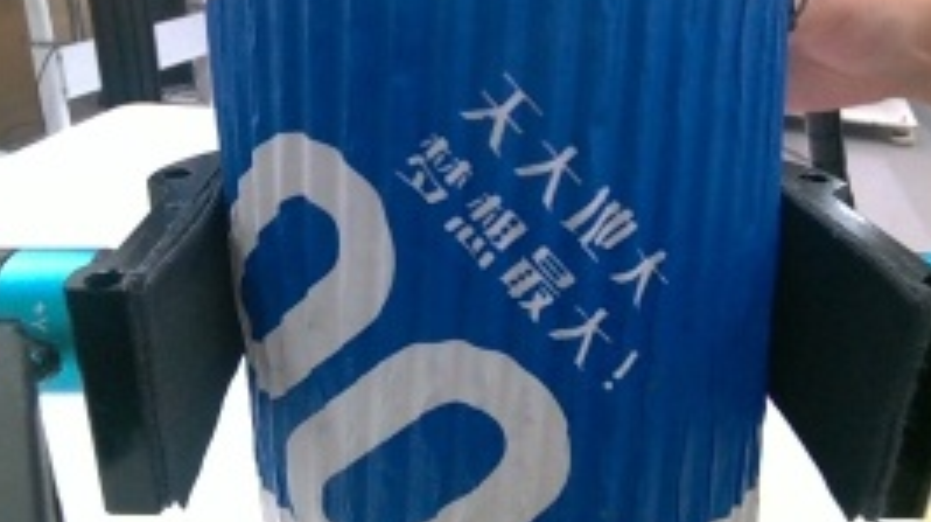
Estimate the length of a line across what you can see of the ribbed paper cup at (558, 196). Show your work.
Actual size: about 5.6 cm
Endpoints: (232, 196), (778, 196)
Size in pixels = 778 - 232 = 546 px
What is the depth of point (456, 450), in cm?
7.1
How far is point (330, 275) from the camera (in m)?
0.072
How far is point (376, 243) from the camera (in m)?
0.069
